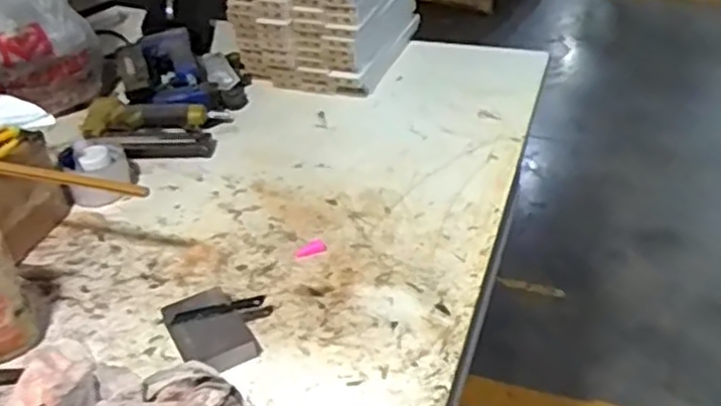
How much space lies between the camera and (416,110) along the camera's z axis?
47.69 inches

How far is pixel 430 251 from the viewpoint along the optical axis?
91.1 centimetres

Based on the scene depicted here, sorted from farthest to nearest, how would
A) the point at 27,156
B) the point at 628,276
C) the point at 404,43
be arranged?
the point at 628,276 > the point at 404,43 > the point at 27,156

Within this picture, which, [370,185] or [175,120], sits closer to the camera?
[370,185]

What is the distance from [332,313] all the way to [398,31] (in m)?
0.732

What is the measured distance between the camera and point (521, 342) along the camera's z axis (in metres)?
2.025

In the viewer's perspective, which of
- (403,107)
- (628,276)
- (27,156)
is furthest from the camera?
(628,276)

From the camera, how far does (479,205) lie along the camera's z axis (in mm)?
990

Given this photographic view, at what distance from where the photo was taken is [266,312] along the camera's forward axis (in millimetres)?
844

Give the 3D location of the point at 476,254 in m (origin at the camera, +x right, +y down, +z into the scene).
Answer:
(0.147, 0.065, 0.898)

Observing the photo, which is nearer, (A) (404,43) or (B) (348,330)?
(B) (348,330)

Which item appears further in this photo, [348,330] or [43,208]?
[43,208]

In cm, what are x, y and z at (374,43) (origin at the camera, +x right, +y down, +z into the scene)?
(2.7, -27.3, 127.9)

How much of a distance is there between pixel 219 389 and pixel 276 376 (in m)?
0.098

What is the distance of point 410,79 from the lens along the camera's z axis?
1339 millimetres

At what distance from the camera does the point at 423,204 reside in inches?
39.11

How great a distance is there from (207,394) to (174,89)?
74.9 cm

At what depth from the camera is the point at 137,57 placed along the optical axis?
4.444ft

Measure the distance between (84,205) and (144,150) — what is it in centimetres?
14.9

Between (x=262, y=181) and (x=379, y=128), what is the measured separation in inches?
8.32

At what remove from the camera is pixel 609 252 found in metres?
2.419

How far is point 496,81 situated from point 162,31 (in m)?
0.648

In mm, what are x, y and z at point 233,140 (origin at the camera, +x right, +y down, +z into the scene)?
(-203, -99, 1198)
